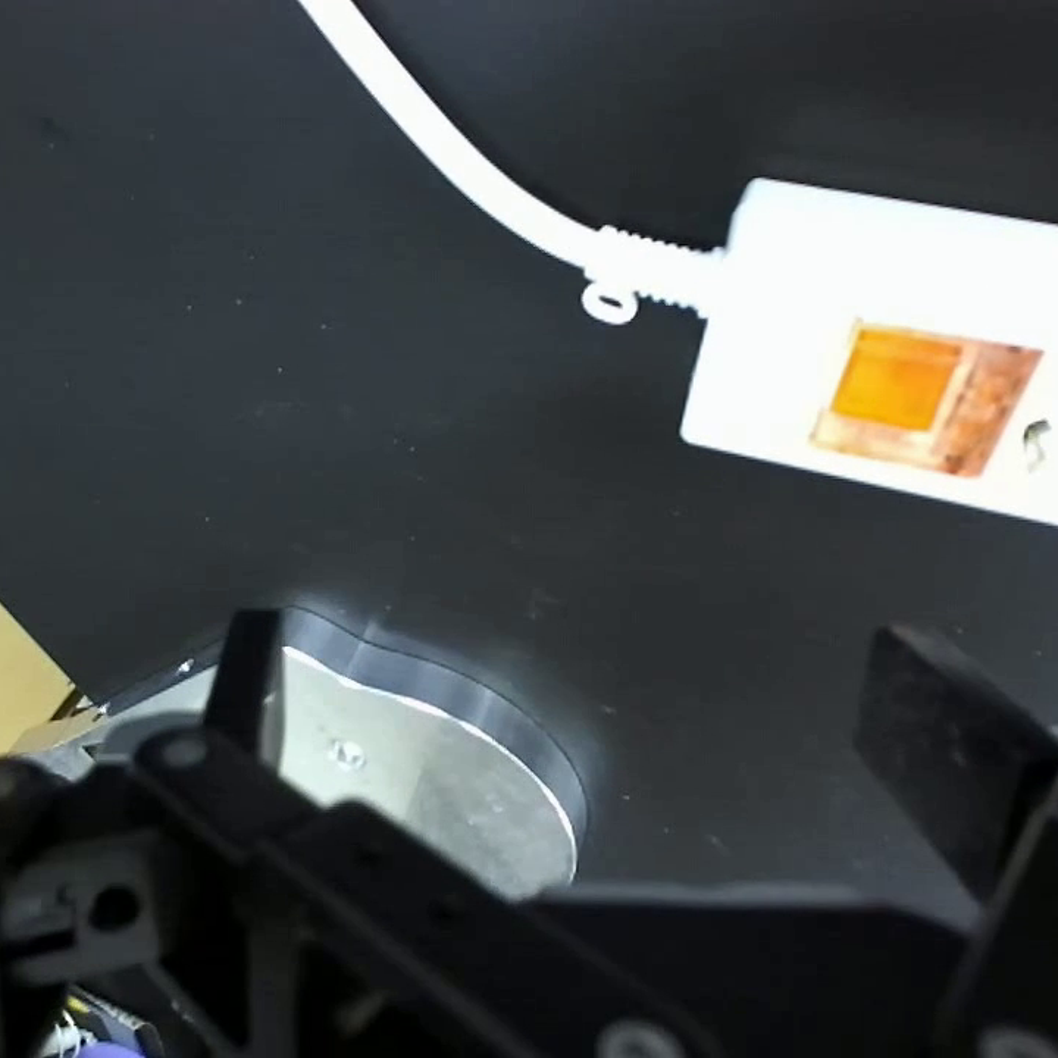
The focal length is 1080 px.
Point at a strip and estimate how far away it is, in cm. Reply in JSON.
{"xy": [1048, 293], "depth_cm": 20.8}
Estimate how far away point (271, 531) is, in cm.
37.3
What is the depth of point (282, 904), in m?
0.091
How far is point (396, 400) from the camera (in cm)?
31.8
